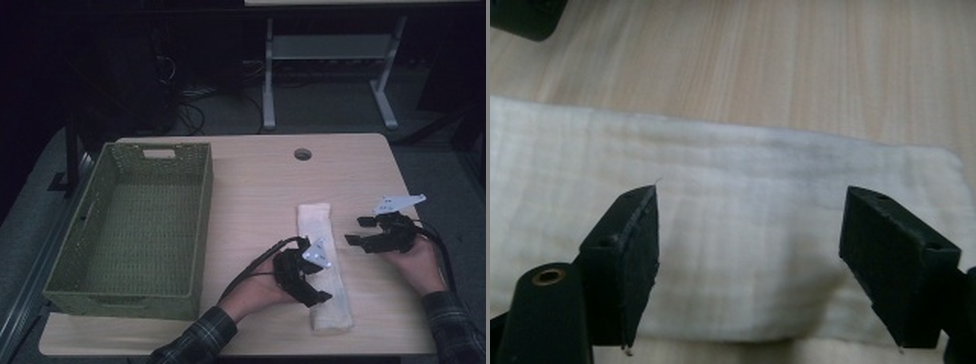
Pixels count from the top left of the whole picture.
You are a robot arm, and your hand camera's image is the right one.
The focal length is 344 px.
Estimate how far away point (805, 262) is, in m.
0.132
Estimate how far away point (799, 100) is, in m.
0.165
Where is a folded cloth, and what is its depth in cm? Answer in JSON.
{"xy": [703, 230], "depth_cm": 13.6}
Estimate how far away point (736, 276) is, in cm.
12.9
